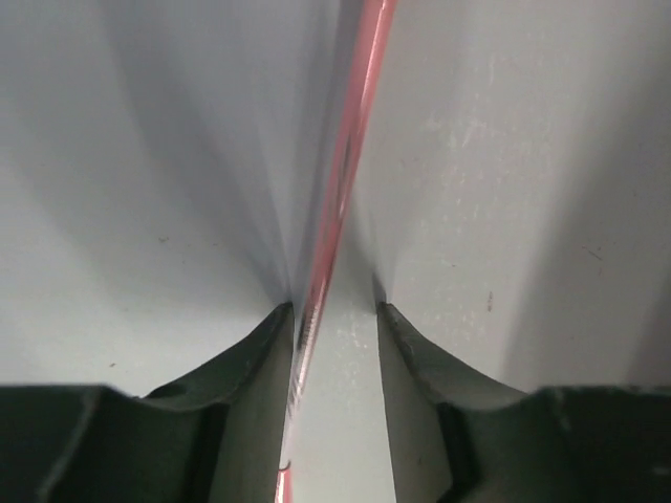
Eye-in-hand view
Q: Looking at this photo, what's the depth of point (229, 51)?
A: 10.0 centimeters
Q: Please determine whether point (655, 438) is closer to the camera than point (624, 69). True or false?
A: true
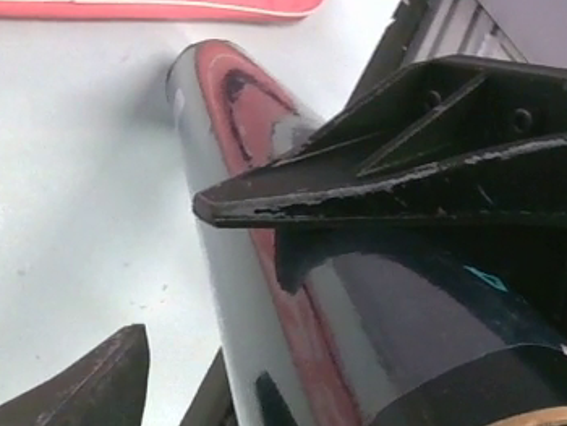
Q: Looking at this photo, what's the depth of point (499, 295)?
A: 12.1 centimeters
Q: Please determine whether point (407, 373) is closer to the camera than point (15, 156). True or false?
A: true
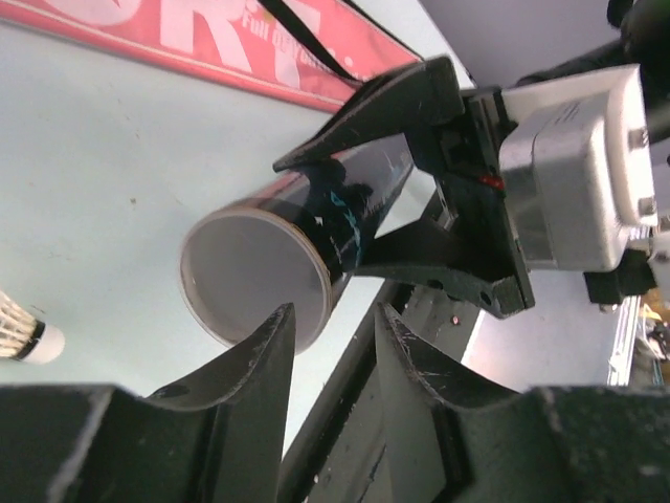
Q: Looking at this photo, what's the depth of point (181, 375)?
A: 33.4 centimeters
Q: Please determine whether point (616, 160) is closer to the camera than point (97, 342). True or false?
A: true
